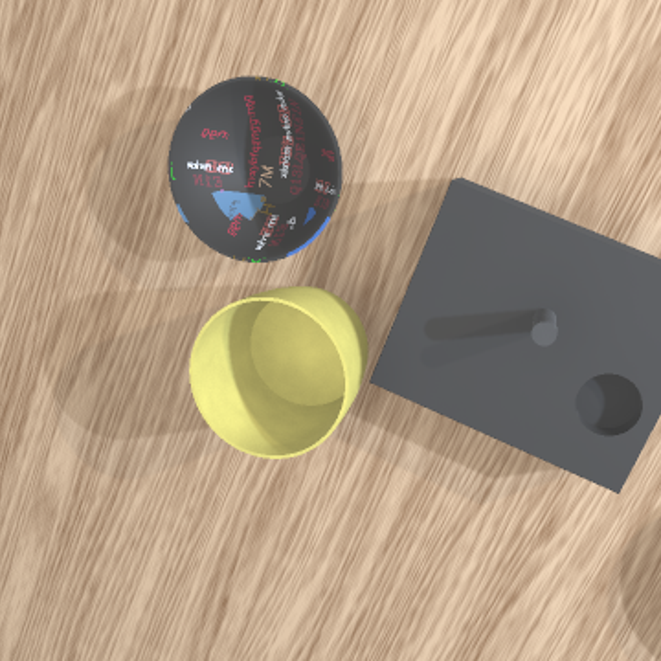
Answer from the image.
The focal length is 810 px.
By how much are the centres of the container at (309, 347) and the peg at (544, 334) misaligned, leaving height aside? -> 16.8 cm.
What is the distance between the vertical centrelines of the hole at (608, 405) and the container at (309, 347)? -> 20.3 cm.
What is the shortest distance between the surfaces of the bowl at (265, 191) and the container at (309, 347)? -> 1.8 cm.
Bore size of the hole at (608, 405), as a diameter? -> 3.9 cm.
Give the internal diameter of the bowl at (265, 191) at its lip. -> 11.0 cm.
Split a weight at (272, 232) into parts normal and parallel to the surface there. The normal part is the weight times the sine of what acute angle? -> 39 deg.
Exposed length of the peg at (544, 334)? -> 4.1 cm.
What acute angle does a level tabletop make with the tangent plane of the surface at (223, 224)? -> 58 deg.
